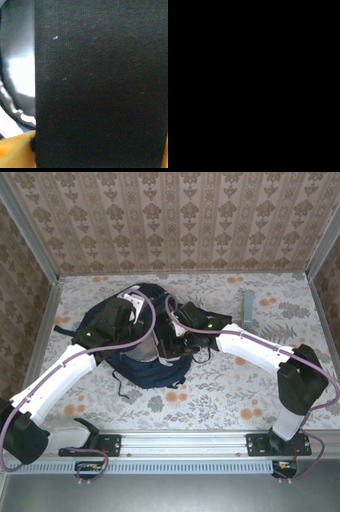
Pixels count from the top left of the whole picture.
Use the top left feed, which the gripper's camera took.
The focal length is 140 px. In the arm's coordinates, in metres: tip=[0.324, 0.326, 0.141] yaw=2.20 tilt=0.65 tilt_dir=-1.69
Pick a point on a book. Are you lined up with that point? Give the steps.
Book: pixel (106, 70)
Going straight down, the gripper lands at: (95, 136)
Error right in the picture ~ 0.021 m
Error up in the picture ~ 0.042 m
Picture right, in the arm's axes = (cos(yaw), sin(yaw)) = (cos(2.20), sin(2.20)) = (-0.589, 0.808)
Picture up, in the arm's axes = (-sin(yaw), cos(yaw)) = (-0.808, -0.589)
Move = error right * picture right + error up * picture up = 0.021 * (-0.589, 0.808) + 0.042 * (-0.808, -0.589) = (-0.046, -0.008) m
Target = tip + move = (0.324, 0.326) + (-0.046, -0.008) = (0.278, 0.318) m
Length of the move = sqrt((-0.046)**2 + (-0.008)**2) = 0.047 m
Lined up (within 0.02 m)? 0.047 >= 0.02, so no
